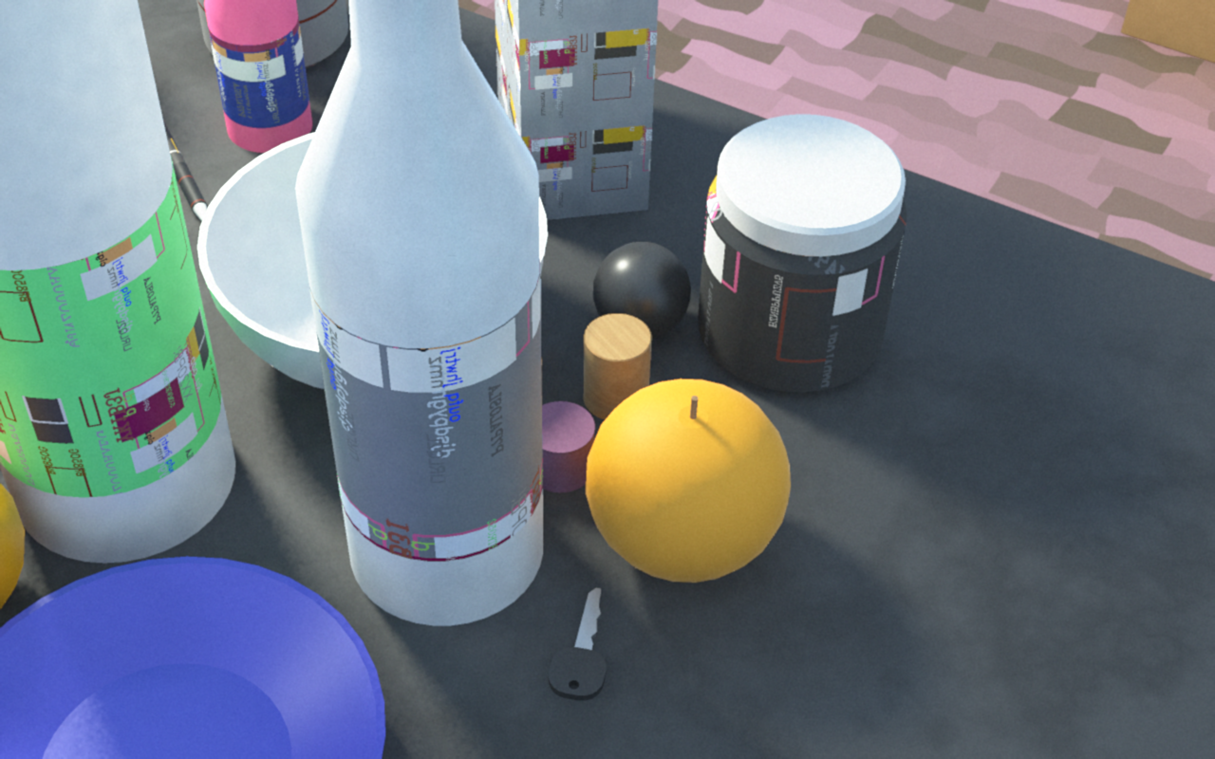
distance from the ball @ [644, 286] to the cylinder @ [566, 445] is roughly 86 millimetres
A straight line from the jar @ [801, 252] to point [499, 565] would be 171 millimetres long.
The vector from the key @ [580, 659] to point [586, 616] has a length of 20 millimetres.
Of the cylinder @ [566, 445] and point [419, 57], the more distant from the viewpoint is the cylinder @ [566, 445].
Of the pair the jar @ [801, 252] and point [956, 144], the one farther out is point [956, 144].
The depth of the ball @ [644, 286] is 718 millimetres.
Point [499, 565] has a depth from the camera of 628 millimetres.
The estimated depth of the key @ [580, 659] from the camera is 629 millimetres.
